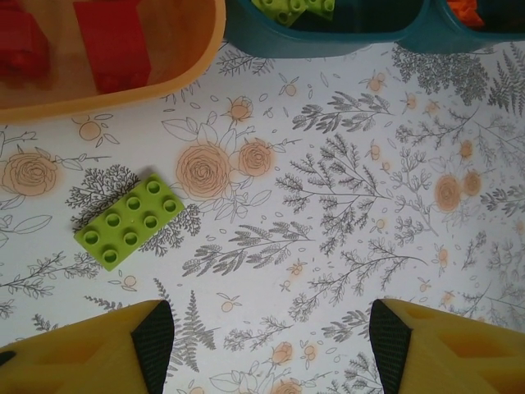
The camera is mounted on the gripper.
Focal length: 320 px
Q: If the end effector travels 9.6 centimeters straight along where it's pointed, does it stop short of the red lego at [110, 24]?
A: yes
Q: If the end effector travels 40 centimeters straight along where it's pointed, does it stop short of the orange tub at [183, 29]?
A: no
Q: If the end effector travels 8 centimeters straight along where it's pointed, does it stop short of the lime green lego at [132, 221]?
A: yes
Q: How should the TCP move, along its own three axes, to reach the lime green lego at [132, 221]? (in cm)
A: left: 8.8 centimeters, then down: 3.2 centimeters, then forward: 10.9 centimeters
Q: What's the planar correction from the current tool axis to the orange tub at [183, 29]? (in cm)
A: left: 5.6 centimeters, then up: 8.0 centimeters
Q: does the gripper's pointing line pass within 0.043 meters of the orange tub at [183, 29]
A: no
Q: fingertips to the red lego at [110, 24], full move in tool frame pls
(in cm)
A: left: 8.8 centimeters, then up: 8.2 centimeters, then forward: 13.0 centimeters
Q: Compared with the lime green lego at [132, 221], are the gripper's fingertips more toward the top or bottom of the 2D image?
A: bottom
